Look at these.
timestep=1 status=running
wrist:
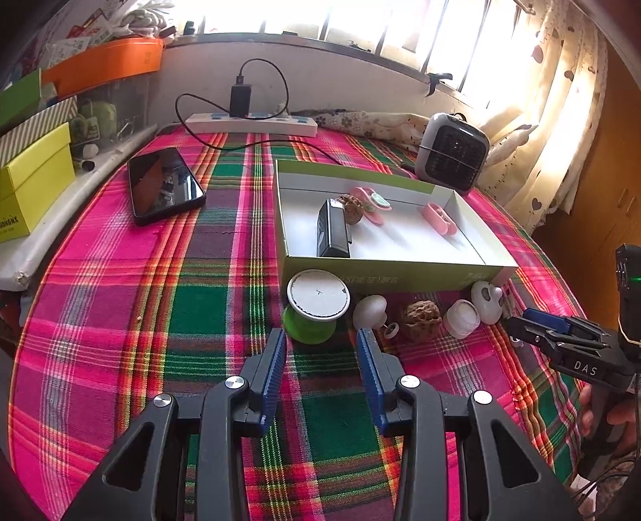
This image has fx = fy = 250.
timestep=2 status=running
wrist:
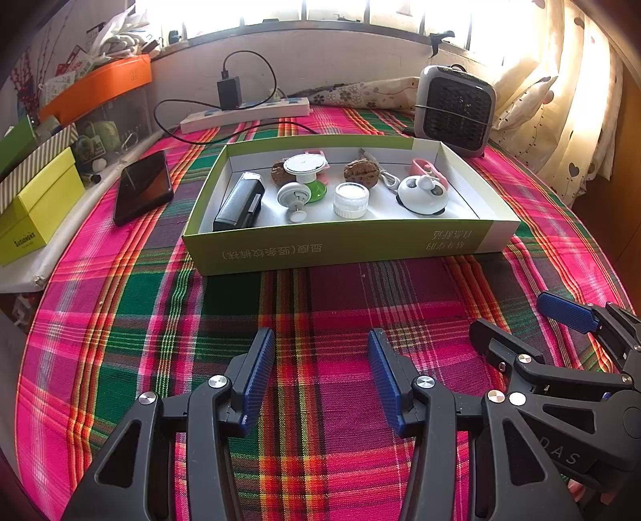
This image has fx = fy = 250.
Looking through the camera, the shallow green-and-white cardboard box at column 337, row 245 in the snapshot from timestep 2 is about 14.3 cm away.
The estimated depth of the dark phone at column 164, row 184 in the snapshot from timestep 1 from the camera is 20.7 cm.
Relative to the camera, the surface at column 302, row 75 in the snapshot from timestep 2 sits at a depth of 42.4 cm.
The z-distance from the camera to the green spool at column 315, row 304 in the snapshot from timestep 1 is 12.5 cm.
